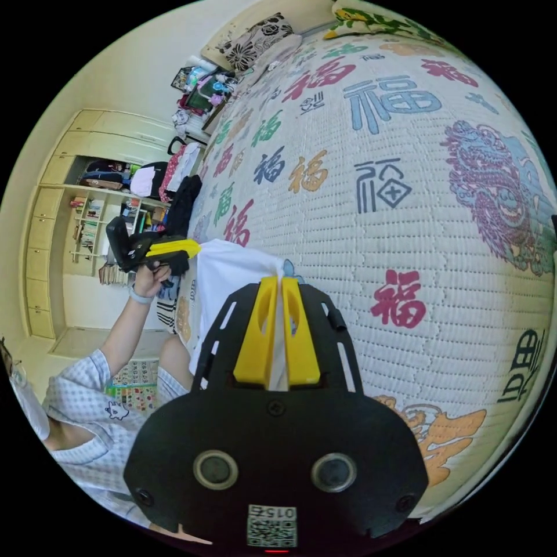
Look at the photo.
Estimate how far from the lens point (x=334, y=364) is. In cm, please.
roughly 6.3 cm
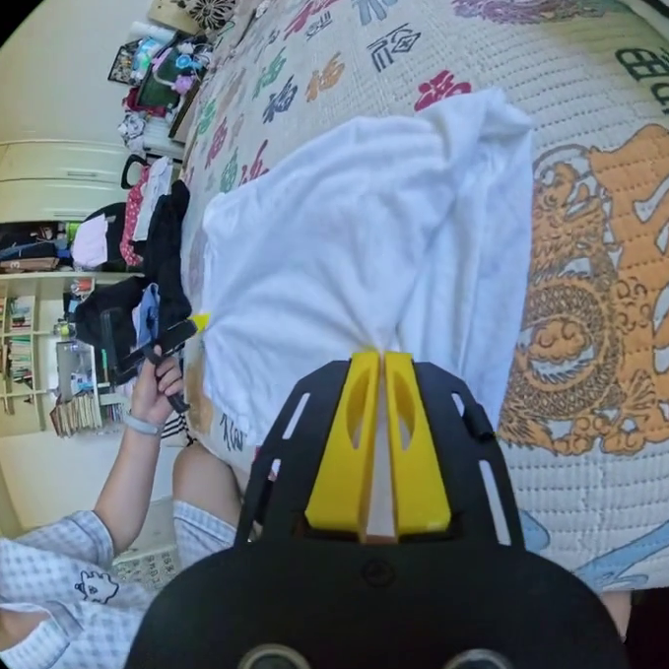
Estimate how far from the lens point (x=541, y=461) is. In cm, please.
roughly 9.3 cm
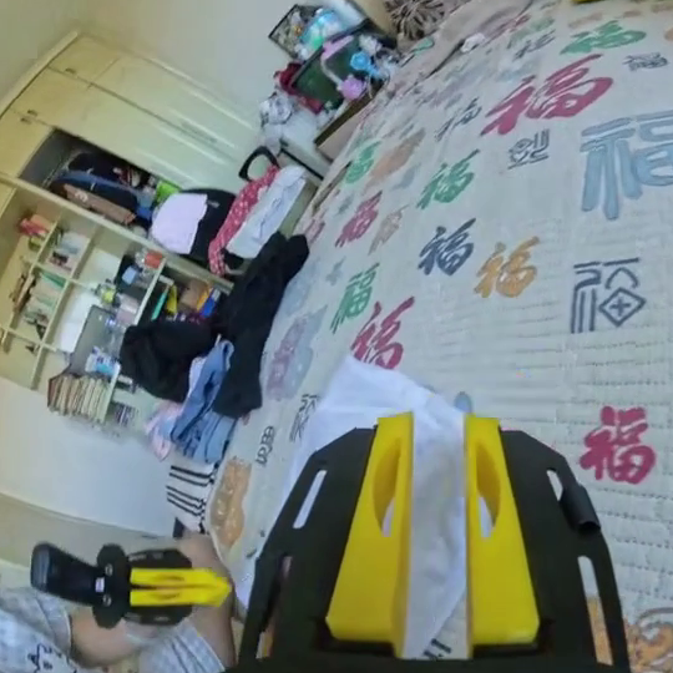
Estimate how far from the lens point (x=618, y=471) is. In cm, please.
roughly 11.9 cm
